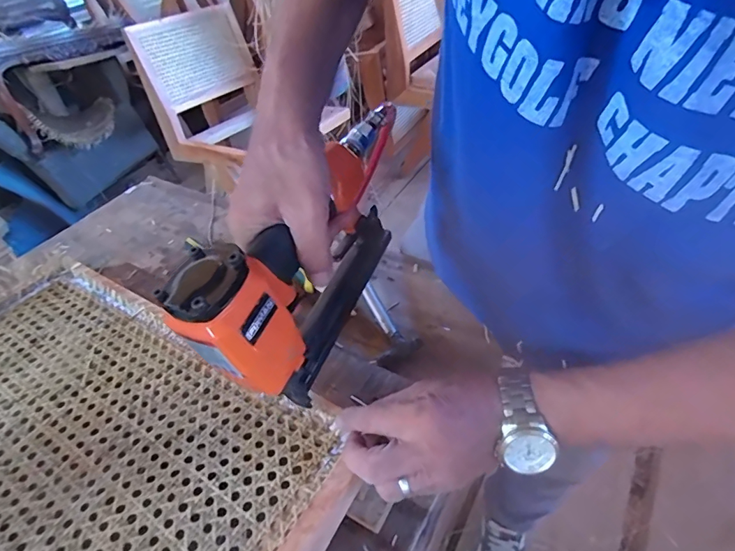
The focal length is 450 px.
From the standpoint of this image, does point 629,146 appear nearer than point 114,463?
Yes

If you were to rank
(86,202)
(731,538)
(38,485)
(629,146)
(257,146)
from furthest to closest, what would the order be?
(86,202)
(731,538)
(38,485)
(257,146)
(629,146)

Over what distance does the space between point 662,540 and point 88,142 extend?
2.333 meters

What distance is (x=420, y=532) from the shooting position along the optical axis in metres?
0.430

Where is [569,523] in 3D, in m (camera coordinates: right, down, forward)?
(0.466, 0.577, 1.070)

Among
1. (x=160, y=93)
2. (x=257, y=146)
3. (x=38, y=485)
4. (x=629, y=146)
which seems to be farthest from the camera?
(x=160, y=93)

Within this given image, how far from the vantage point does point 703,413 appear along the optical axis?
11.54 inches

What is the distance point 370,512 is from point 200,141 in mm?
1721

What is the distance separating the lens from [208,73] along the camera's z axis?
72.31 inches

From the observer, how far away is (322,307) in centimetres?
40.1

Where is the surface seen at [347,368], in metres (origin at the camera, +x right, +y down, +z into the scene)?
(-0.022, 0.099, 0.478)

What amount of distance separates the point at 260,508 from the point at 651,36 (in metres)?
0.368

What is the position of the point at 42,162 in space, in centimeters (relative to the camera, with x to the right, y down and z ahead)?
(-137.1, -47.7, 185.4)

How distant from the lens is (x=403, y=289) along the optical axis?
2.161 feet

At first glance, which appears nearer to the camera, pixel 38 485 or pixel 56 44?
pixel 38 485

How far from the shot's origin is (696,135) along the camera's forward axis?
7.29 inches

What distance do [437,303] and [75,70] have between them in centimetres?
196.3

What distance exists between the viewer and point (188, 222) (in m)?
0.828

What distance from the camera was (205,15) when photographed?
6.038 ft

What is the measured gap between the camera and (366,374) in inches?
18.42

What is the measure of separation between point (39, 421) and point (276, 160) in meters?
0.332

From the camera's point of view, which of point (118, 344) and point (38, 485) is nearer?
point (38, 485)

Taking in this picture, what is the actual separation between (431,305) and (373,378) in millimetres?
203
